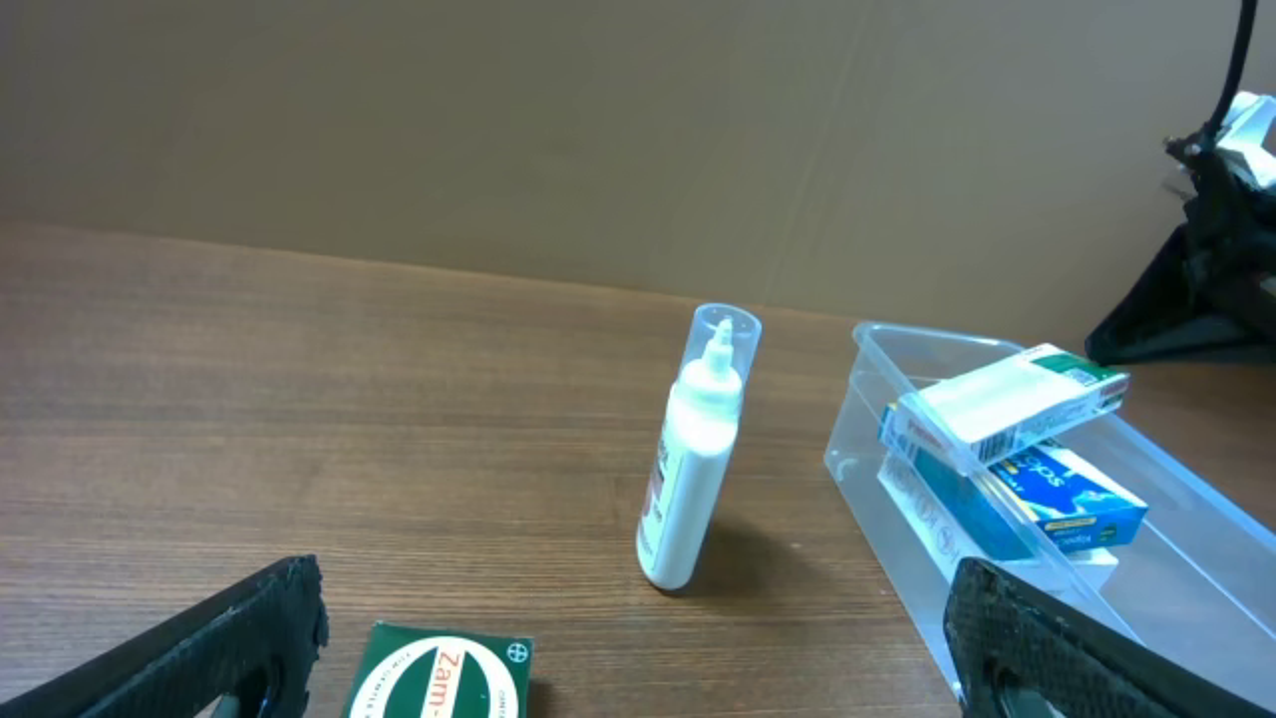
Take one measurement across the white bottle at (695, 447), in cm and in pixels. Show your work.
True size ≈ 3.0 cm
Edge pixels: (661, 439), (728, 455)
Apparent size = √((728 − 661)² + (455 − 439)²) = 69 px
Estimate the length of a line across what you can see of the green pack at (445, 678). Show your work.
True size ≈ 5.9 cm
Edge pixels: (360, 669), (526, 687)
Apparent size = √((526 − 360)² + (687 − 669)²) = 167 px
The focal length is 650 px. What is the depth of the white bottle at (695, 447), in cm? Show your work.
Depth = focal length × true size ÷ apparent size = 650 × 3.0 ÷ 69 = 28.3 cm
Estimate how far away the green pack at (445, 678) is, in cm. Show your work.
Depth = focal length × true size ÷ apparent size = 650 × 5.9 ÷ 167 = 23.0 cm
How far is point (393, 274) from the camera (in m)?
0.55
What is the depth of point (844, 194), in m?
0.60
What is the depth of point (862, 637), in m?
0.31
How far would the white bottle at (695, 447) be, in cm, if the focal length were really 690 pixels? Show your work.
Depth = focal length × true size ÷ apparent size = 690 × 3.0 ÷ 69 = 30.0 cm
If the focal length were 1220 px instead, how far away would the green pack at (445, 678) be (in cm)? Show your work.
Depth = focal length × true size ÷ apparent size = 1220 × 5.9 ÷ 167 = 43.1 cm
